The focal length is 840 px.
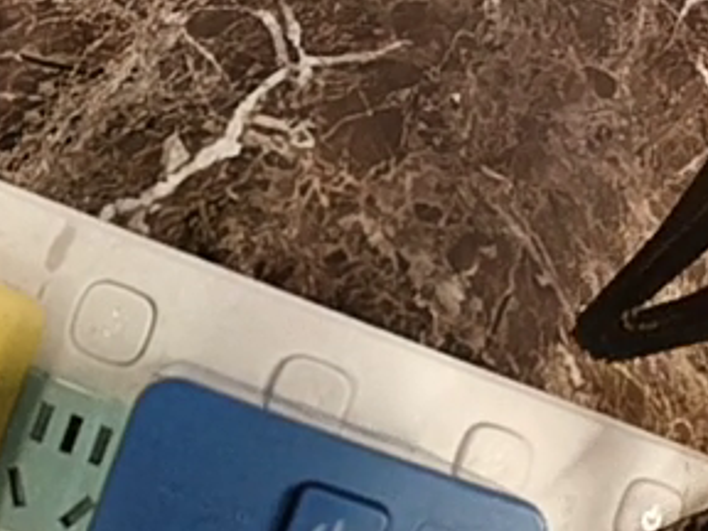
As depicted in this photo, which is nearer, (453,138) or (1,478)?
(1,478)

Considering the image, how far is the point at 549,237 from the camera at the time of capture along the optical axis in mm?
294

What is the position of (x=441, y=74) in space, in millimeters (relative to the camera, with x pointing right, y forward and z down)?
(32, 302, -69)

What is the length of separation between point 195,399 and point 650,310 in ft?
0.499

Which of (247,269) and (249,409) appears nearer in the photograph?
(249,409)

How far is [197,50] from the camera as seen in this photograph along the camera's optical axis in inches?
10.35

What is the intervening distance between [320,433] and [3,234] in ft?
0.284

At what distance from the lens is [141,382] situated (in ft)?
0.520

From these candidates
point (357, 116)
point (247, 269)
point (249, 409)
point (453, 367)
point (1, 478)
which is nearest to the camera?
point (249, 409)

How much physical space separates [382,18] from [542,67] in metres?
0.071

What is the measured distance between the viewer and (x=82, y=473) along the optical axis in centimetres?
15.4

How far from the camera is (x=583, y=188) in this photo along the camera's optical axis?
1.018ft

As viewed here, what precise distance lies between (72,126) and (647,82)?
24.6 cm

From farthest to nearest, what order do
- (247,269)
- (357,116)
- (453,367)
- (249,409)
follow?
(357,116) > (247,269) > (453,367) > (249,409)

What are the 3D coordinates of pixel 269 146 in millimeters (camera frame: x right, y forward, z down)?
(-26, 260, -37)

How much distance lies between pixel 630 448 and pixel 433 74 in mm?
166

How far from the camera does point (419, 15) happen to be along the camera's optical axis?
1.016 feet

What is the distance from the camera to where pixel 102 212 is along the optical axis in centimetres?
22.9

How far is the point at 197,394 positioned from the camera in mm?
102

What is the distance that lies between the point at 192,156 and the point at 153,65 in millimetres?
34

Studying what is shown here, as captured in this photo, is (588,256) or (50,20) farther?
(588,256)

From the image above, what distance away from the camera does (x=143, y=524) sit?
3.89 inches

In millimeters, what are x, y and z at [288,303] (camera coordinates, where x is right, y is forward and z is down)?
(-13, 167, 8)
